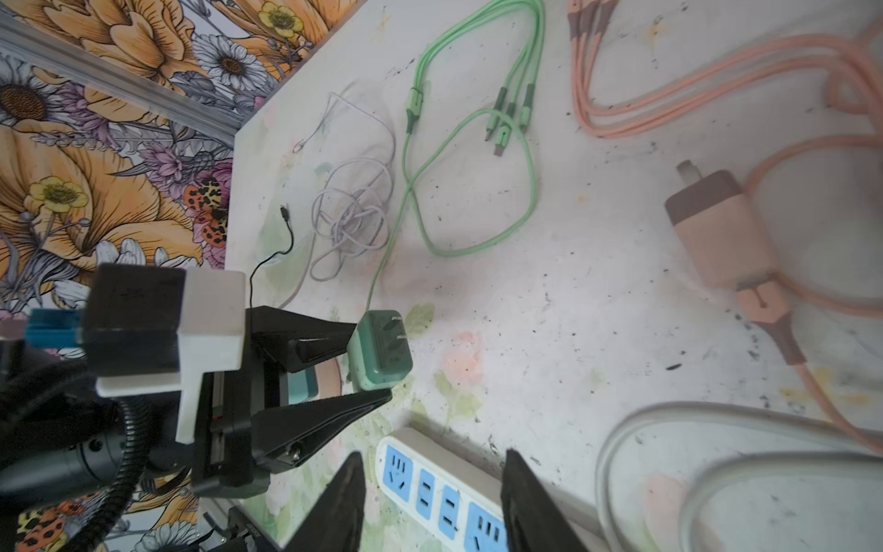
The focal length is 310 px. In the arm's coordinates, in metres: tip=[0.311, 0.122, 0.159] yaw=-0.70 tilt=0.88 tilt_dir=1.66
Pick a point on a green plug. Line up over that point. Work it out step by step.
Green plug: pixel (378, 353)
Spot straight below the gripper: (582, 390)
Gap right in the picture ≈ -0.086 m
Gap up in the picture ≈ 0.024 m
Picture right, in the arm's axes = (cos(yaw), sin(yaw)) = (cos(-0.70), sin(-0.70)) = (0.765, -0.644)
Picture up, in the arm's axes = (-sin(yaw), cos(yaw)) = (0.644, 0.765)
Move = gap right × picture right + gap up × picture up = -0.086 × (0.765, -0.644) + 0.024 × (0.644, 0.765) = (-0.050, 0.074) m
Goal = tip + move = (0.311, 0.122) + (-0.050, 0.074) = (0.261, 0.196) m
Distance to move = √((-0.050)² + 0.074²) = 0.089 m
Lined up to begin with (within 0.02 m)? 0.089 ≥ 0.02, so no
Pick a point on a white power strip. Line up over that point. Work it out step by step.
White power strip: pixel (449, 495)
Spot straight below the gripper: (582, 390)
Gap right in the picture ≈ -0.091 m
Gap up in the picture ≈ -0.080 m
Picture right, in the arm's axes = (cos(yaw), sin(yaw)) = (cos(-0.70), sin(-0.70)) = (0.765, -0.644)
Picture up, in the arm's axes = (-sin(yaw), cos(yaw)) = (0.644, 0.765)
Move = gap right × picture right + gap up × picture up = -0.091 × (0.765, -0.644) + (-0.080) × (0.644, 0.765) = (-0.121, -0.003) m
Goal = tip + move = (0.311, 0.122) + (-0.121, -0.003) = (0.190, 0.119) m
Distance to move = √((-0.121)² + (-0.003)²) = 0.121 m
Lined up to begin with (within 0.02 m)? 0.121 ≥ 0.02, so no
